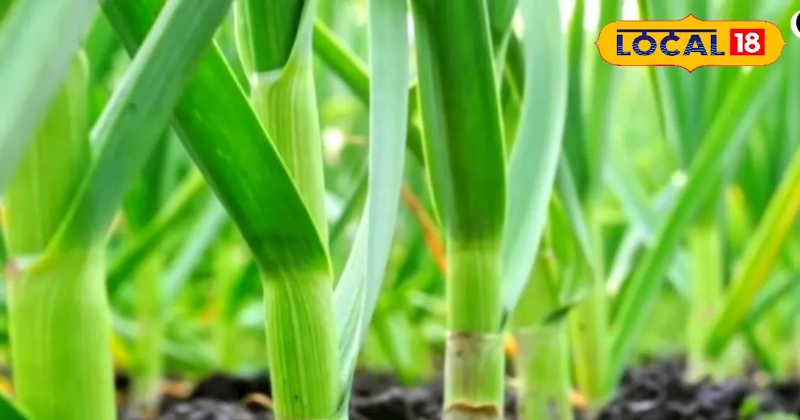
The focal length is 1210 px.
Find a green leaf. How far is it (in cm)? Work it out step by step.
Position in the image: (686, 207)
Endpoints: (610, 377), (760, 68)
Apparent span = sqrt((760 - 610)**2 + (377 - 68)**2) = 343 px
Real span ~ 17.5 cm
Depth = focal length * real span / apparent span = 1210 * 17.5 / 343 = 61.7 cm
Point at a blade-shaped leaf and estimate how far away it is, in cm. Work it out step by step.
Position in the image: (359, 77)
Endpoints: (314, 25), (424, 160)
Apparent span = sqrt((424 - 314)**2 + (160 - 25)**2) = 174 px
Real span ~ 7.9 cm
Depth = focal length * real span / apparent span = 1210 * 7.9 / 174 = 54.9 cm
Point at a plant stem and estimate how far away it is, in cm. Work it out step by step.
Position in the image: (592, 324)
Endpoints: (590, 410), (594, 199)
Apparent span = sqrt((594 - 590)**2 + (410 - 199)**2) = 211 px
Real span ~ 11.5 cm
Depth = focal length * real span / apparent span = 1210 * 11.5 / 211 = 65.9 cm
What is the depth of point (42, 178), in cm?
40.2
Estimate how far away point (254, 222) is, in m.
0.418
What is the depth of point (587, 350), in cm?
65.8
